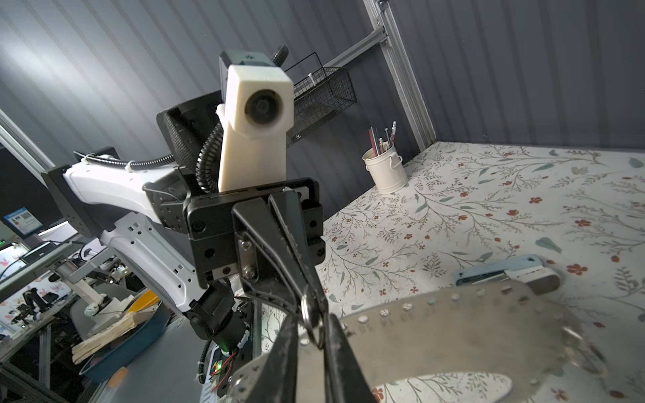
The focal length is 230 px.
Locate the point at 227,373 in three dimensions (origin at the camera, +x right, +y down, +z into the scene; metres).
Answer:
(-0.159, 0.319, 0.433)

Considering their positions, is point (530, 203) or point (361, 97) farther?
point (361, 97)

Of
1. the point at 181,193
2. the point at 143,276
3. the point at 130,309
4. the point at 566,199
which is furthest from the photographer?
the point at 130,309

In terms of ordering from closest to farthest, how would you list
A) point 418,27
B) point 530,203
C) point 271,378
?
point 271,378 < point 530,203 < point 418,27

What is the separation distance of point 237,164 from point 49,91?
2.540ft

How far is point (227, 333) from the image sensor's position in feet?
1.520

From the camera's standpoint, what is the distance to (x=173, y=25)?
594 mm

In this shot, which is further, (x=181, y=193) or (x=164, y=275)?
(x=164, y=275)

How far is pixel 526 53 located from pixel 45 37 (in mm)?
1076

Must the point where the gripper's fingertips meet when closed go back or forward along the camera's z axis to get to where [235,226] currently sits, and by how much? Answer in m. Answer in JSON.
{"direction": "forward", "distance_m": 0.051}

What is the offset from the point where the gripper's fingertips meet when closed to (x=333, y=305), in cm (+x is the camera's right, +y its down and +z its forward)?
(4.6, 15.0, 34.9)

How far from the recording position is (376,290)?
0.418 m

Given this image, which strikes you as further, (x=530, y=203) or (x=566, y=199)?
(x=530, y=203)

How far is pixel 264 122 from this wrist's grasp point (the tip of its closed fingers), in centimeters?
10.2

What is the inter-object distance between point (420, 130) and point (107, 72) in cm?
94.8

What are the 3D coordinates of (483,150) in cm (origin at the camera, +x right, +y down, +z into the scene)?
(44.5, -11.1, 57.9)

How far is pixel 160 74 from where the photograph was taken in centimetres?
61.3

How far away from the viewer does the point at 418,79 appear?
2.385 ft

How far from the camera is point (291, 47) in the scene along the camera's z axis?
667mm

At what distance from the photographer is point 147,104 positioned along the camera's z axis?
62.2cm

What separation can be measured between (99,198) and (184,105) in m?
0.270

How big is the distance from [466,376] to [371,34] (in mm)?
788

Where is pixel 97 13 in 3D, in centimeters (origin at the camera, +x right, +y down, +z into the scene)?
(-52.6, -42.2, 55.6)

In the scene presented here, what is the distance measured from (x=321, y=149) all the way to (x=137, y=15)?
1.912ft

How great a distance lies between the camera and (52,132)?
59.1cm

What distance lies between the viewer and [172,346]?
2.107 feet

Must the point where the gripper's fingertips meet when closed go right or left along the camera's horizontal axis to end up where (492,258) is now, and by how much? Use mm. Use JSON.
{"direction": "right", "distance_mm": 280}
